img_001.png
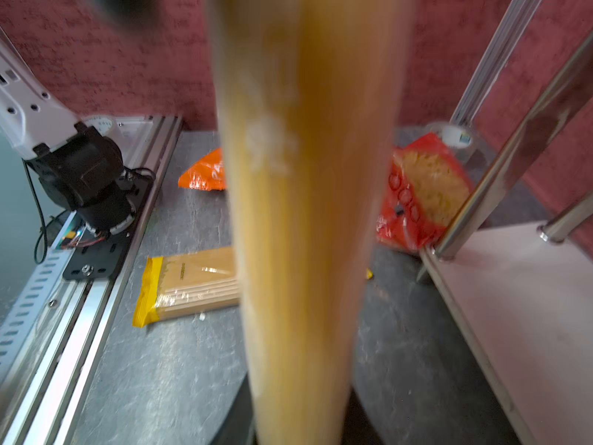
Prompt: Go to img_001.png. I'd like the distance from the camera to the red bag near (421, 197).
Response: 358 mm.

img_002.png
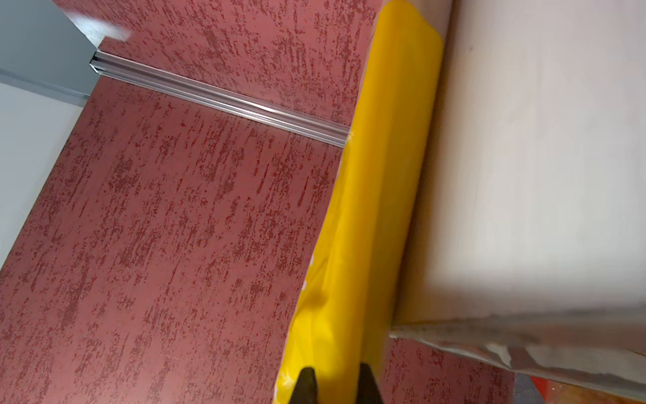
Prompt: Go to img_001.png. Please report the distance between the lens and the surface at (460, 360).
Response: 308 mm.

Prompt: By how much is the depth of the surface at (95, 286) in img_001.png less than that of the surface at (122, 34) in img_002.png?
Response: 279 mm.

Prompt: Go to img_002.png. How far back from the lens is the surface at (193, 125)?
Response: 719 mm.

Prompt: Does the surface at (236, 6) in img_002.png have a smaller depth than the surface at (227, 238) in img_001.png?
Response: No.

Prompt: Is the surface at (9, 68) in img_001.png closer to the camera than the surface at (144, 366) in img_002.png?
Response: Yes.

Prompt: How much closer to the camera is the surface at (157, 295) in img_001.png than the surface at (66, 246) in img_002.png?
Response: 335 mm.

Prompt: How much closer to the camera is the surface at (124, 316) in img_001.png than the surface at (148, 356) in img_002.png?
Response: 294 mm.

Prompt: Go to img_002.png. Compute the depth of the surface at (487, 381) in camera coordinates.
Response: 633 mm.

